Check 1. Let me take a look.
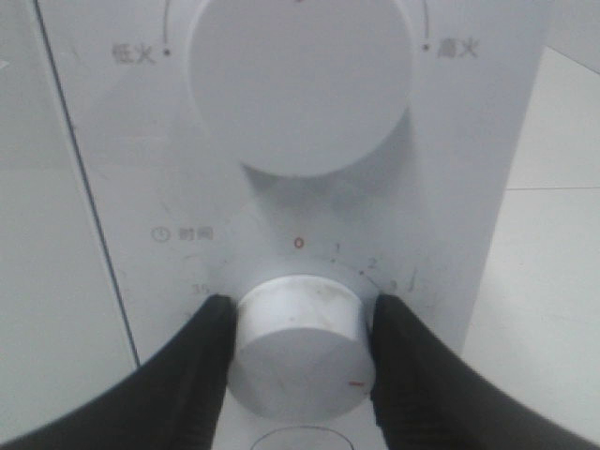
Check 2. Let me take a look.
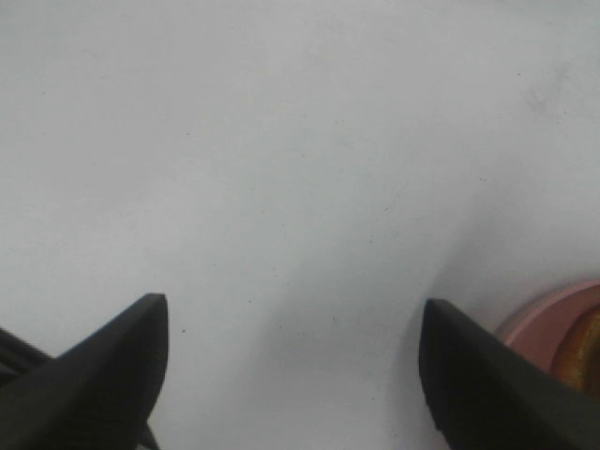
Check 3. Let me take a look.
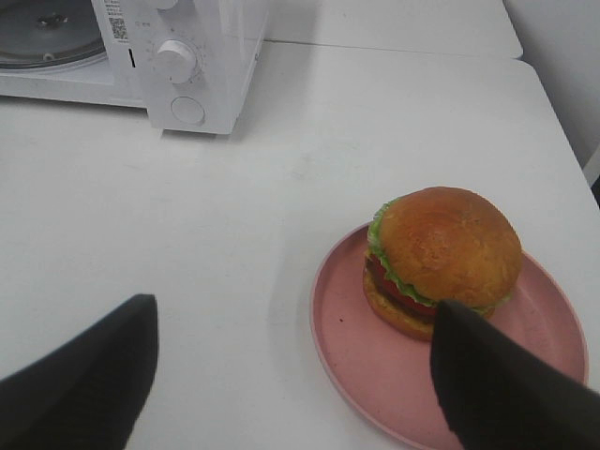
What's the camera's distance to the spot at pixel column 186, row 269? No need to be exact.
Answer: 42 cm
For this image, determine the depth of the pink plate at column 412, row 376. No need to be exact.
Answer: 35 cm
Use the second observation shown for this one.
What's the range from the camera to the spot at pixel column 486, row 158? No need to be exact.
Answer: 29 cm
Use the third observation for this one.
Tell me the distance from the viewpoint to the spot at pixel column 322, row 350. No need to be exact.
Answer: 35 cm
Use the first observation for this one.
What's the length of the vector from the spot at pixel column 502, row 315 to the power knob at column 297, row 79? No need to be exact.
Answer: 25 cm
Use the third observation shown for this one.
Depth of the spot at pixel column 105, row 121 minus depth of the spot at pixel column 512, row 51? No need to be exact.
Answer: -13 cm
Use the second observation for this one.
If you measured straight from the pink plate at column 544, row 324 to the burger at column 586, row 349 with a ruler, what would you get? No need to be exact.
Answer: 2 cm
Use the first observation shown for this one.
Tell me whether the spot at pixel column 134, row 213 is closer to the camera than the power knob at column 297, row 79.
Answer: no
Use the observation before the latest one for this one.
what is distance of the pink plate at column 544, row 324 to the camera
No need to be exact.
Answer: 26 cm
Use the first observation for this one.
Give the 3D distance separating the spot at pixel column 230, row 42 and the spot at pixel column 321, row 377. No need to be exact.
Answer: 8 cm
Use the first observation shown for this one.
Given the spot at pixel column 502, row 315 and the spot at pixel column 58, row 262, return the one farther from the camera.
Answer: the spot at pixel column 502, row 315
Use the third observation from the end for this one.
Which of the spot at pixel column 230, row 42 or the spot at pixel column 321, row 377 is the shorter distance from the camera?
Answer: the spot at pixel column 230, row 42
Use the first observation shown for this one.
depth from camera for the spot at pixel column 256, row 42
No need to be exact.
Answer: 7 cm
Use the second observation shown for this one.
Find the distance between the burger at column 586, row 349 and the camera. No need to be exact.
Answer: 25 cm
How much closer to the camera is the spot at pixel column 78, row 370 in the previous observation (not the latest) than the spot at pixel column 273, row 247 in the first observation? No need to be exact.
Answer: 3 cm
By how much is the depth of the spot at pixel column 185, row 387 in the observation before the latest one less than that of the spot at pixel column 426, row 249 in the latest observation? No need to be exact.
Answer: 8 cm
